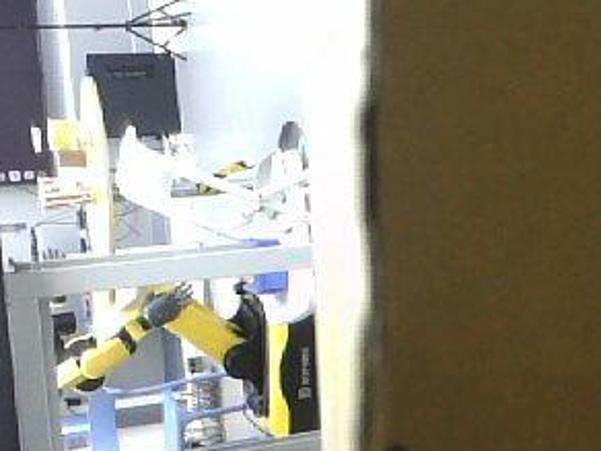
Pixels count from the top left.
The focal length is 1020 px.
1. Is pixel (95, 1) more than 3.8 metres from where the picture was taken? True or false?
true
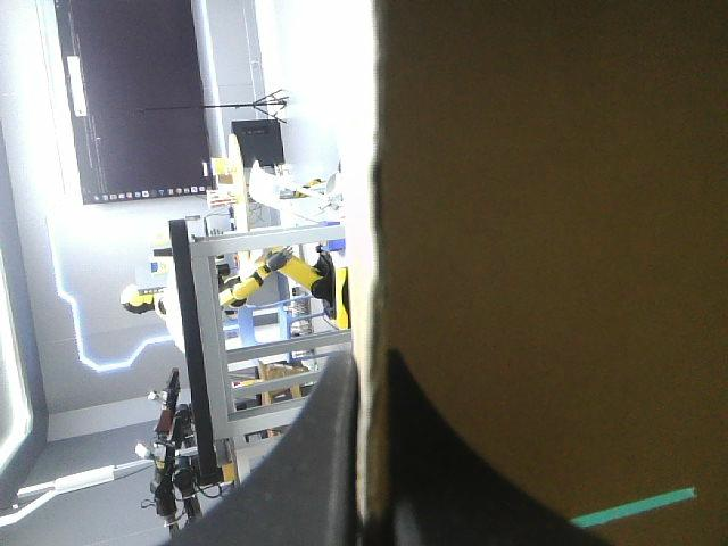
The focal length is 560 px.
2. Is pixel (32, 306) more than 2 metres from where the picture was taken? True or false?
true
